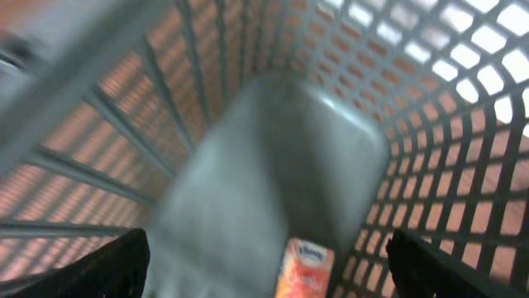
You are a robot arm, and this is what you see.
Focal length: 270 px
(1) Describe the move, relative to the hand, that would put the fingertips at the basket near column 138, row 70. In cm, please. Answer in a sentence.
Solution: The end effector reaches the basket with its fingertips after moving 7 cm left, 4 cm up and 9 cm forward.
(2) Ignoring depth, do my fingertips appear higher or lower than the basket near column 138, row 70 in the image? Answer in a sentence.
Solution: In the image, the fingertips appear lower than the basket near column 138, row 70.
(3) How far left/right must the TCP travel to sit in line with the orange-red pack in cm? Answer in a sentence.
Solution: Relative to the jaws, the side-to-side position of the orange-red pack is 4 cm right.
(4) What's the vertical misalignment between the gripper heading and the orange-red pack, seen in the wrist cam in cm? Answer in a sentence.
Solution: Seen from the wrist camera, the orange-red pack sits off the gripper axis vertically, at 19 cm down.
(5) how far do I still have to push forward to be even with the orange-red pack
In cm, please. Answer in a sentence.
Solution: The axial distance from the jaws to the orange-red pack is 14 cm.
